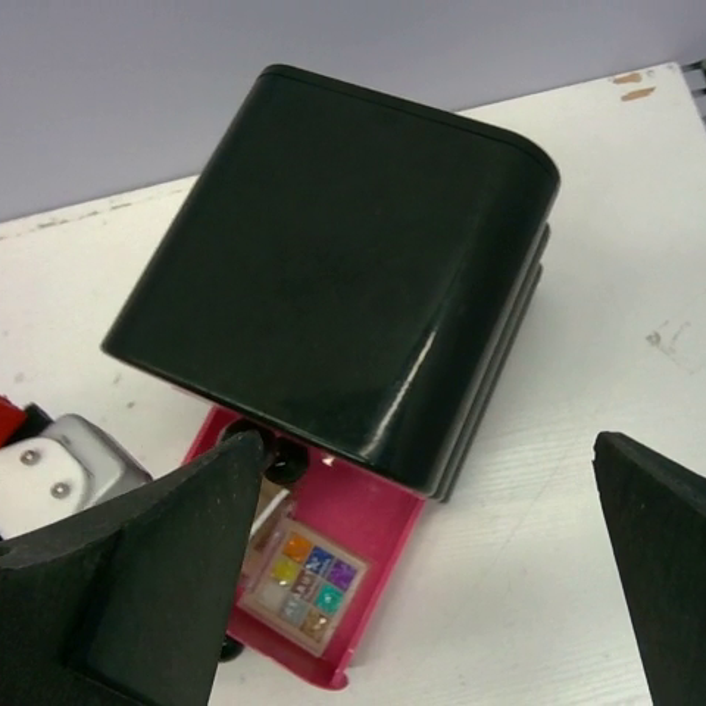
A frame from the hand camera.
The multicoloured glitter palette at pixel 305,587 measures 0.07 metres across.
